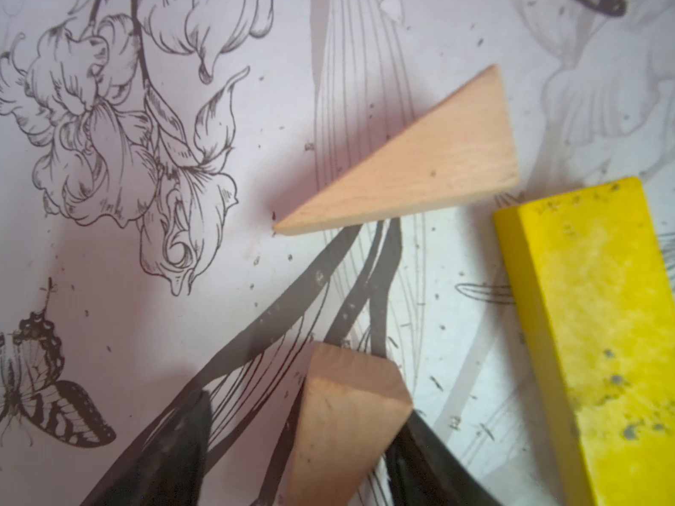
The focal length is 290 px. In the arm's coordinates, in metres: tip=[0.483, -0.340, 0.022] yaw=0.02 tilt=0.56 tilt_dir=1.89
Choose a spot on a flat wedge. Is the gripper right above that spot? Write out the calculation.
Flat wedge: at (423, 168)
Where the gripper would land: (297, 408)
Error right in the image: about 0.035 m
Error up in the image: about 0.066 m
Image right, in the arm's axes = (cos(yaw), sin(yaw)) = (cos(0.02), sin(0.02)) = (1.000, 0.020)
Image up, in the arm's axes = (-sin(yaw), cos(yaw)) = (-0.020, 1.000)
Move = error right * image right + error up * image up = 0.035 * (1.000, 0.020) + 0.066 * (-0.020, 1.000) = (0.034, 0.067) m
Target = tip + move = (0.483, -0.340) + (0.034, 0.067) = (0.517, -0.273) m
Length of the move = sqrt(0.034^2 + 0.067^2) = 0.075 m
Lined up (within 0.02 m)? 0.075 >= 0.02, so no
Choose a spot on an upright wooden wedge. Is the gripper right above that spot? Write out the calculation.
Upright wooden wedge: at (344, 416)
Where the gripper would land: (297, 408)
Error right in the image: about 0.015 m
Error up in the image: about 0.010 m (measured in the arm's xy plane; from this camera angle, the point appears below the landing spot)
Image right, in the arm's axes = (cos(yaw), sin(yaw)) = (cos(0.02), sin(0.02)) = (1.000, 0.020)
Image up, in the arm's axes = (-sin(yaw), cos(yaw)) = (-0.020, 1.000)
Move = error right * image right + error up * image up = 0.015 * (1.000, 0.020) + 0.010 * (-0.020, 1.000) = (0.015, 0.010) m
Target = tip + move = (0.483, -0.340) + (0.015, 0.010) = (0.498, -0.330) m
Length of the move = sqrt(0.015^2 + 0.010^2) = 0.018 m
Lined up (within 0.02 m)? 0.018 < 0.02, so yes
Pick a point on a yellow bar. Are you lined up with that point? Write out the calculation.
Yellow bar: at (610, 349)
Where the gripper would land: (297, 408)
Error right in the image: about 0.085 m
Error up in the image: about 0.024 m
Image right, in the arm's axes = (cos(yaw), sin(yaw)) = (cos(0.02), sin(0.02)) = (1.000, 0.020)
Image up, in the arm's axes = (-sin(yaw), cos(yaw)) = (-0.020, 1.000)
Move = error right * image right + error up * image up = 0.085 * (1.000, 0.020) + 0.024 * (-0.020, 1.000) = (0.085, 0.026) m
Target = tip + move = (0.483, -0.340) + (0.085, 0.026) = (0.568, -0.314) m
Length of the move = sqrt(0.085^2 + 0.026^2) = 0.089 m
Lined up (within 0.02 m)? 0.089 >= 0.02, so no
